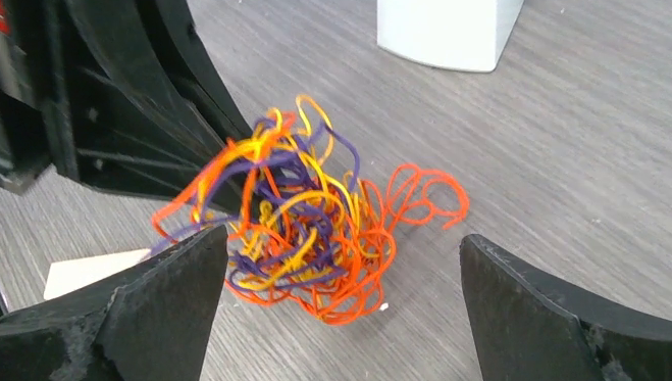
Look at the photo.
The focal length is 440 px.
camera to the surface at (58, 229) distance pls
Report lengths in centimeters. Tell me briefly.

Relative to the camera, the surface at (58, 229) sits at a depth of 33.2 centimetres.

does the surface at (192, 292) sit closer to the lens than the surface at (148, 21) does
Reply YES or NO.

YES

How far is the surface at (58, 229) to the surface at (660, 9)? Report lengths in centimeters. Tell me briefly.

Going straight from the surface at (58, 229) to the surface at (660, 9) covers 46.4 centimetres.

How far does the surface at (147, 273) lie from the point of view of this shot? Report lengths in centimeters. Tell me briefly.

The surface at (147, 273) sits 10.2 centimetres from the camera.

